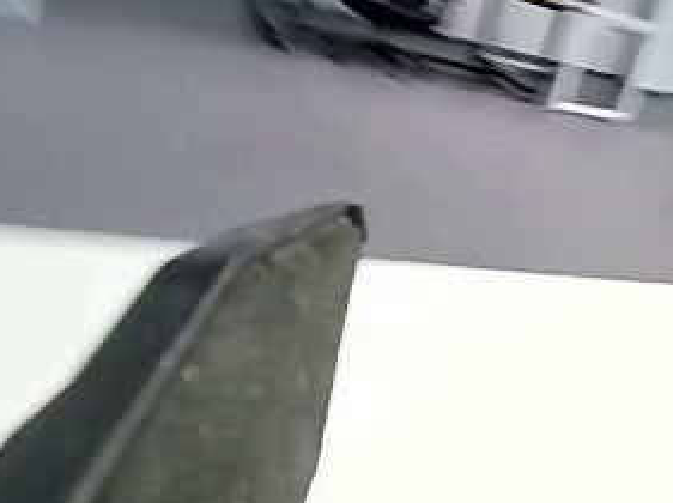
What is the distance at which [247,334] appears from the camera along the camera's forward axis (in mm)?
74

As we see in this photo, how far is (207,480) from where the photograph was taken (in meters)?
0.069

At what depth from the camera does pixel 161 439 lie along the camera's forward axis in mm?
63

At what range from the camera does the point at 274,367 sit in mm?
80

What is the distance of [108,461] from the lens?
59 millimetres

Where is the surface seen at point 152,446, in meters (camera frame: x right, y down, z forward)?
(-0.014, 0.015, 0.063)

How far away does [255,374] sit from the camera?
0.248 feet

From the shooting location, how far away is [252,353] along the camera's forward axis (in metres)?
0.075

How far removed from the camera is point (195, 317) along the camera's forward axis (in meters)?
0.068

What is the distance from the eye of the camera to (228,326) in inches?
2.77
